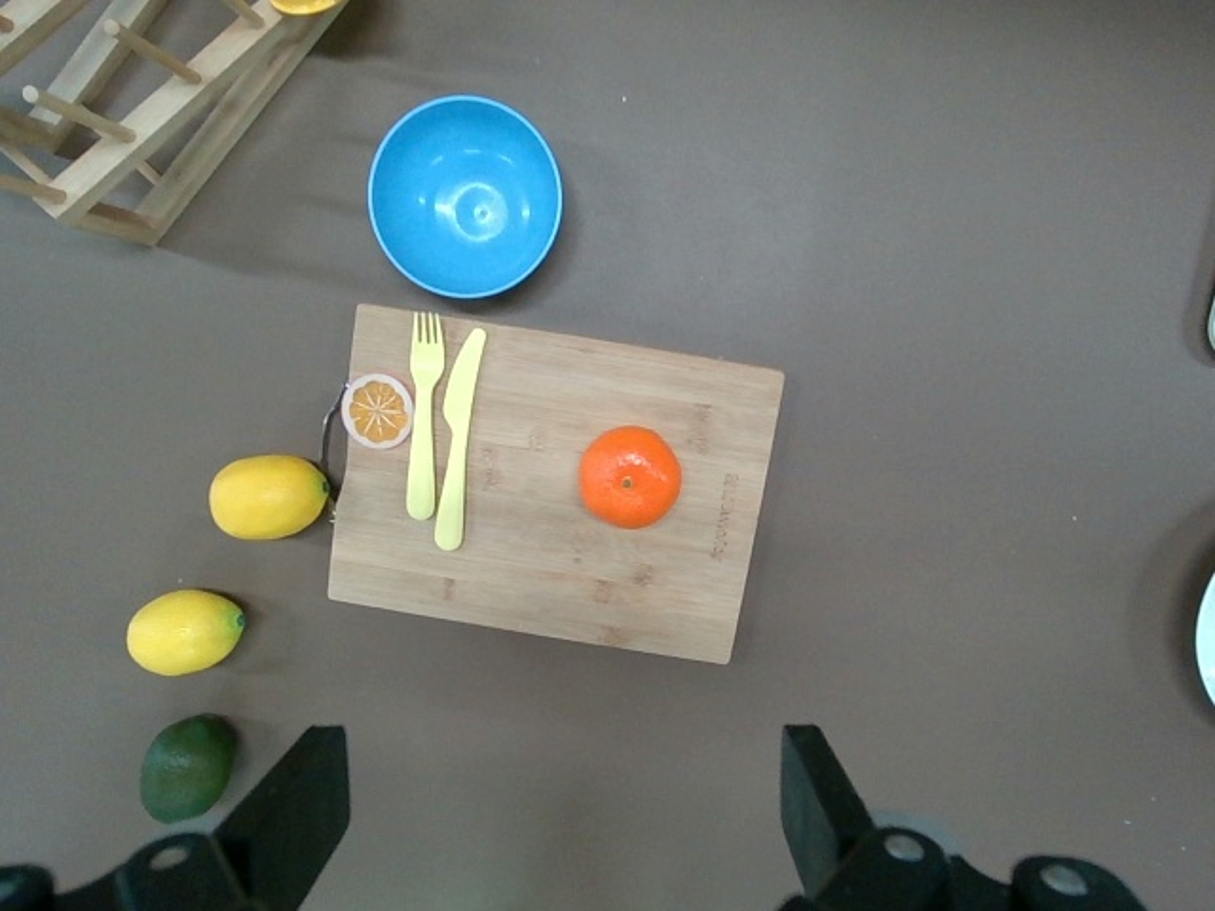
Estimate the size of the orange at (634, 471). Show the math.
Real size ≈ 7.2 cm
Edge pixels: (593, 513), (664, 442)
Size in pixels = √((664 - 593)² + (513 - 442)²) = 100 px
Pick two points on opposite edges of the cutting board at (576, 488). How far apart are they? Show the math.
Real size ≈ 32.1 cm
Edge pixels: (349, 451), (756, 518)
Size in pixels = √((756 - 349)² + (518 - 451)²) = 412 px
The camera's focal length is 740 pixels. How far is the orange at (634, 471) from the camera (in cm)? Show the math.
Depth = focal length × real size / size in pixels = 740 × 7.2 / 100 = 53.3 cm
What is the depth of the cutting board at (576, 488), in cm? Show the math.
Depth = focal length × real size / size in pixels = 740 × 32.1 / 412 = 57.7 cm
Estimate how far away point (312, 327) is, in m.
0.569
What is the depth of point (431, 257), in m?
0.533
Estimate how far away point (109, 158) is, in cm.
47.8
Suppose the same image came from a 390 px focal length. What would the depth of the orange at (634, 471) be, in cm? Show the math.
Depth = focal length × real size / size in pixels = 390 × 7.2 / 100 = 28.1 cm
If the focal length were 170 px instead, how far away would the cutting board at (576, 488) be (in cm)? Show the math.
Depth = focal length × real size / size in pixels = 170 × 32.1 / 412 = 13.2 cm
